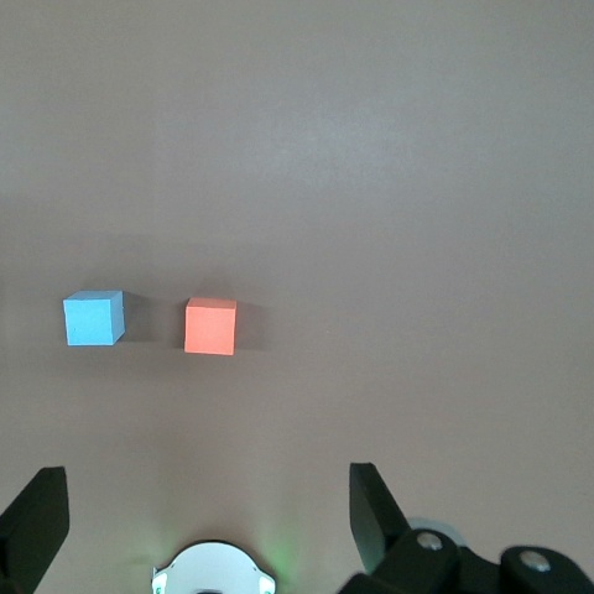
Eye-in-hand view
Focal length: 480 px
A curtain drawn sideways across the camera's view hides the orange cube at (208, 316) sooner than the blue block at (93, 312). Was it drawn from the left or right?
right
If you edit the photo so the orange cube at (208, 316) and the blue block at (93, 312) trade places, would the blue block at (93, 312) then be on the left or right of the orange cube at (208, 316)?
right
